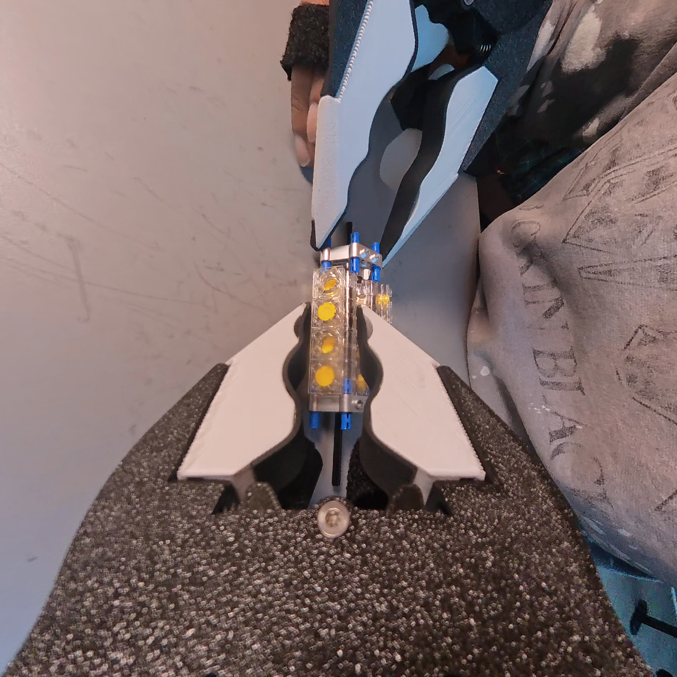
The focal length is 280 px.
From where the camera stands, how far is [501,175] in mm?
383

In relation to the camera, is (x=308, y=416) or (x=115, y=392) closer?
(x=115, y=392)

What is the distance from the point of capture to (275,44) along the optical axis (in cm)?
17.3

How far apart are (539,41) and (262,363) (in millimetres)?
373

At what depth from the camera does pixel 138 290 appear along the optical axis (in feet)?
0.364

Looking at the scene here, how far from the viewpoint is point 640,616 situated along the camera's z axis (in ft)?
7.316

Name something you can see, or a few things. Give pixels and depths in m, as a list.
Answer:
- scuffed pale-grey tabletop (128, 219): 0.113 m

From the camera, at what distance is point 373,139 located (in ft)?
0.720

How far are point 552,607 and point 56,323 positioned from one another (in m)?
0.144

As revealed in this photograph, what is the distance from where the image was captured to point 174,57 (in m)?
0.133

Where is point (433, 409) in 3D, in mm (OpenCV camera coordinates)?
(27, 20, 80)

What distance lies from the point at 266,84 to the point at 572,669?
0.788 feet

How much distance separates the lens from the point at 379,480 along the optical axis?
2.97 inches

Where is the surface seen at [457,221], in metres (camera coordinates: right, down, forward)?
(0.119, -0.116, 0.283)

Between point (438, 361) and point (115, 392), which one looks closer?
point (115, 392)

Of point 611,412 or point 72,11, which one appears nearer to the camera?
point 72,11

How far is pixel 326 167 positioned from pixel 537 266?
0.199 metres

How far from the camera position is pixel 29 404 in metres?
0.089
